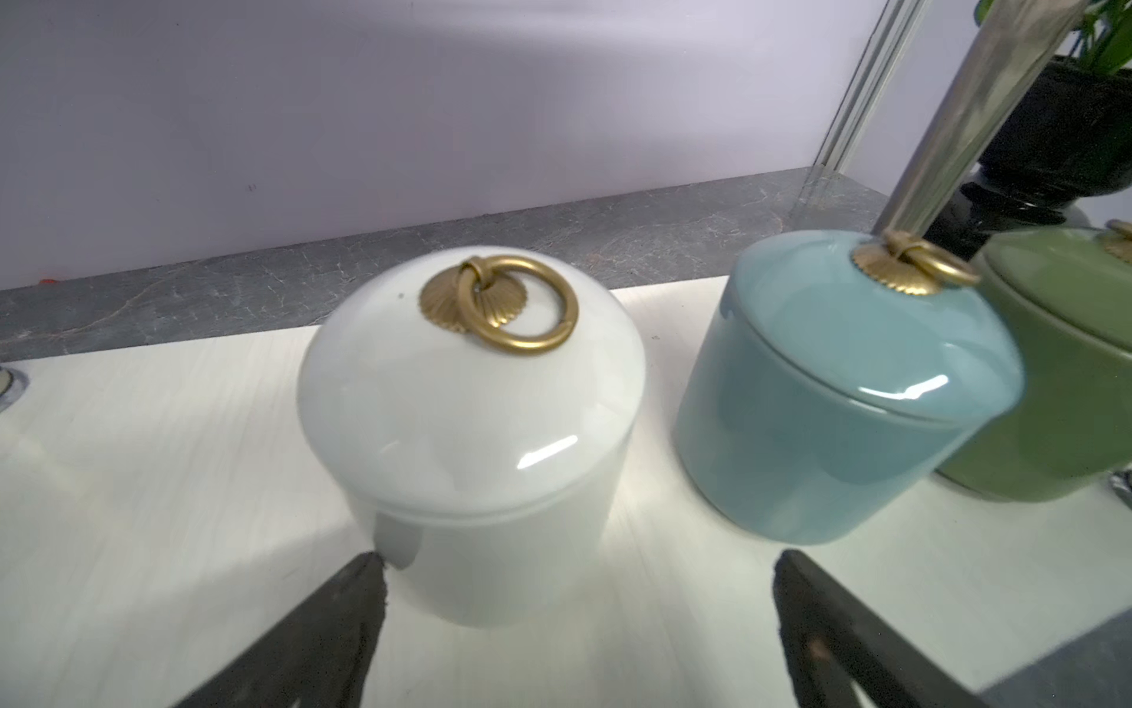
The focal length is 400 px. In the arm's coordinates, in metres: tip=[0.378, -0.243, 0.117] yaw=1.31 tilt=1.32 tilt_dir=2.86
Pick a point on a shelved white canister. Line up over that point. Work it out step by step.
Shelved white canister: pixel (472, 429)
Spot straight below the gripper: (571, 573)
Error right in the picture: about -0.021 m
Error up in the picture: about 0.004 m
Picture right, in the arm's axes = (cos(yaw), sin(yaw)) = (cos(1.31), sin(1.31)) = (0.258, 0.966)
Picture up, in the arm's axes = (-sin(yaw), cos(yaw)) = (-0.966, 0.258)
Move = error right * picture right + error up * picture up = -0.021 * (0.258, 0.966) + 0.004 * (-0.966, 0.258) = (-0.009, -0.019) m
New position = tip + move = (0.378, -0.243) + (-0.009, -0.019) = (0.369, -0.262) m
Distance to move = sqrt((-0.009)^2 + (-0.019)^2) = 0.021 m
Lined up before the move (within 0.02 m)? 0.021 >= 0.02, so no
